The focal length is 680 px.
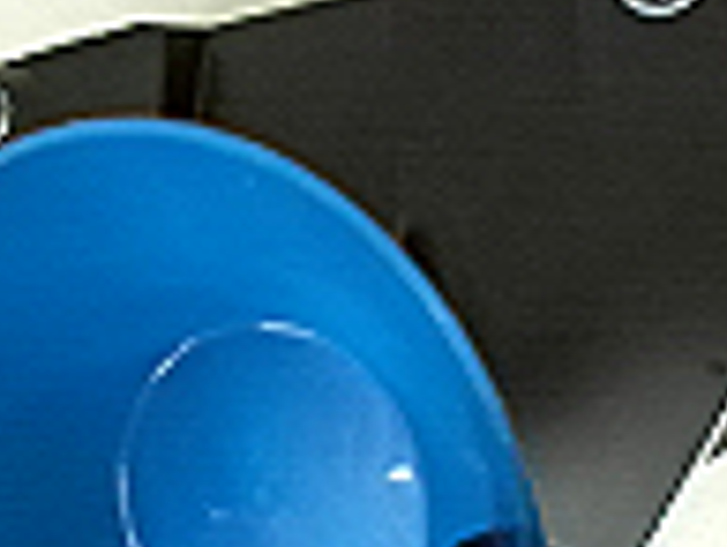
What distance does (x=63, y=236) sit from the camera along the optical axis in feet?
0.532

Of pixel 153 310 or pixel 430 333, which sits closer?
pixel 430 333

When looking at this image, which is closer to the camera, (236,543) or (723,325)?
(236,543)

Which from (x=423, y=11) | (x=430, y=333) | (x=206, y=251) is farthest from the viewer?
(x=423, y=11)

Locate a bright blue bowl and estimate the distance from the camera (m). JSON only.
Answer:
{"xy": [153, 423], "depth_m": 0.191}

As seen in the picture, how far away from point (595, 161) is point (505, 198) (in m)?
0.057

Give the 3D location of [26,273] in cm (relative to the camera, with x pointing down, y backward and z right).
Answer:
(0.0, -16.6, -8.0)

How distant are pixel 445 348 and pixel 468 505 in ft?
0.124

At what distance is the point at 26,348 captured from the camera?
175 millimetres

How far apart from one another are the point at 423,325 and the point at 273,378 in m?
0.066

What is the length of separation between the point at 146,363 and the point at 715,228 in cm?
31.7

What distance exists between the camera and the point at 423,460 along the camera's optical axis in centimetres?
16.0

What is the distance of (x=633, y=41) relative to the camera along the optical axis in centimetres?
39.6

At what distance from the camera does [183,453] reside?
187 mm

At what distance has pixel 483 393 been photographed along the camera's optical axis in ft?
0.384

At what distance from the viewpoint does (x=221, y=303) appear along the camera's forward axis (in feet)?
0.584

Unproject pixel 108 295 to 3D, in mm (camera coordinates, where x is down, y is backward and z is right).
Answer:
(6, -174, -64)

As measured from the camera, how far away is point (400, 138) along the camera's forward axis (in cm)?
43.7
